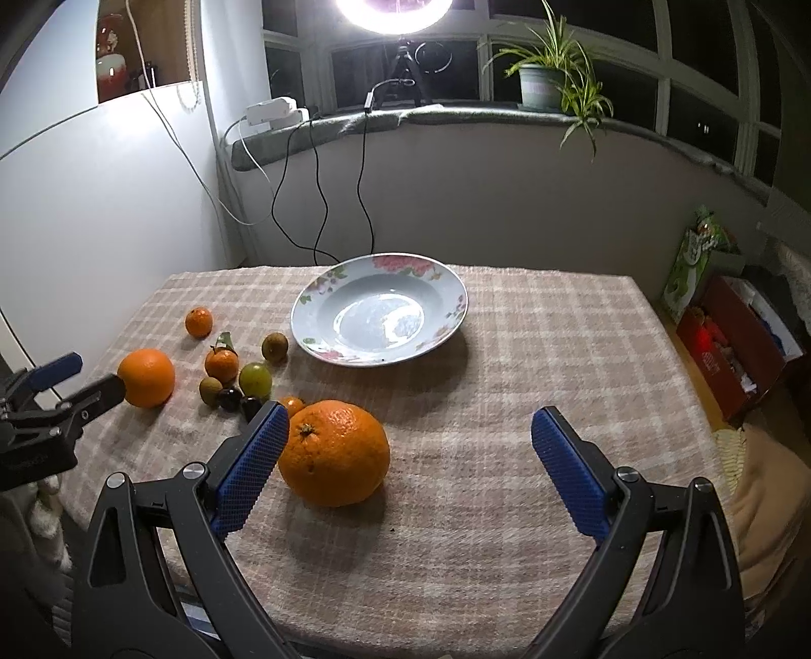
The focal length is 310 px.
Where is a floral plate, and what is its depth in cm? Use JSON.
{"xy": [324, 294], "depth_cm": 34.8}
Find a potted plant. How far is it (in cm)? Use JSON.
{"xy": [548, 81], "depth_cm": 45.8}
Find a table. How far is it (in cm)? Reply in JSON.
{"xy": [532, 355], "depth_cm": 28.8}
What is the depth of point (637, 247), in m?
0.616
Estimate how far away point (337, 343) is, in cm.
30.2
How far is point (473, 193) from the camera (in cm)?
61.6
